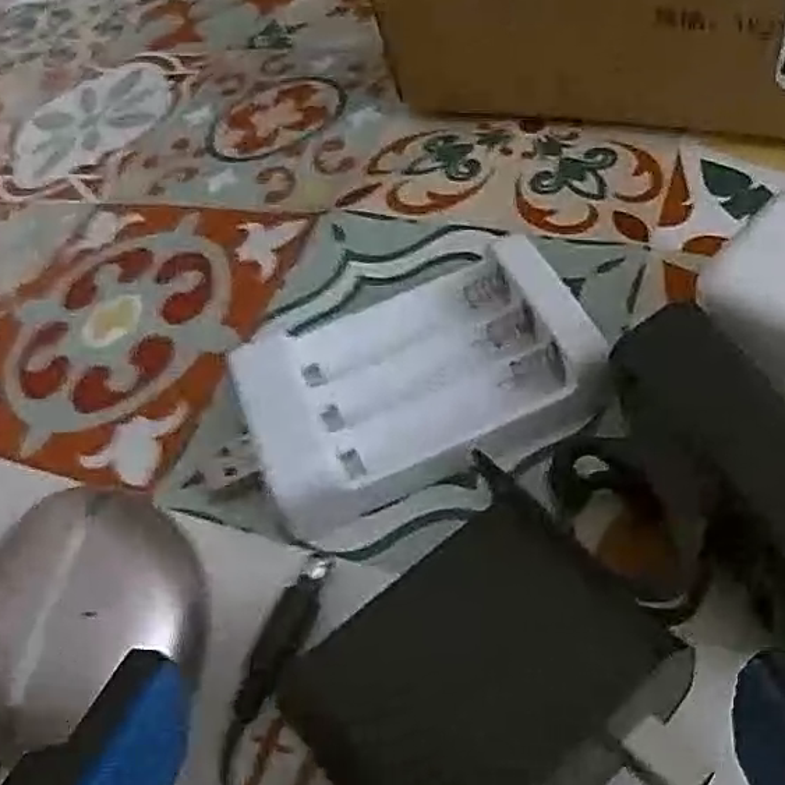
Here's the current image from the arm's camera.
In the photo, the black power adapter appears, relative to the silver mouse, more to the right.
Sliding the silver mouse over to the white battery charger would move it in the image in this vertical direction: up.
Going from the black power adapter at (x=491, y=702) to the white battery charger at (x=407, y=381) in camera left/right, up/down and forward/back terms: 16 mm to the left, 48 mm up and 72 mm forward.
